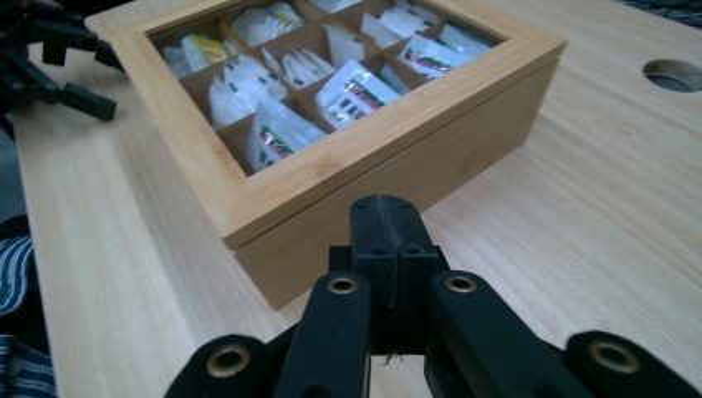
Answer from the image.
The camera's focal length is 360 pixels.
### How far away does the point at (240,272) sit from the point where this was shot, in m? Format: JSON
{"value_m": 0.24}

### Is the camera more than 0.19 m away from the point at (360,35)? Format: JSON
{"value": true}

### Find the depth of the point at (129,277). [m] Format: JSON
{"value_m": 0.24}

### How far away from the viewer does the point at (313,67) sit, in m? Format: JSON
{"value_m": 0.25}

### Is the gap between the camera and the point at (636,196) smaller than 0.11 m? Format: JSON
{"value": false}

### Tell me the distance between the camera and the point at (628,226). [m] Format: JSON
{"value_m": 0.23}

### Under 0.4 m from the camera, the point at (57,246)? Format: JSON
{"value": true}

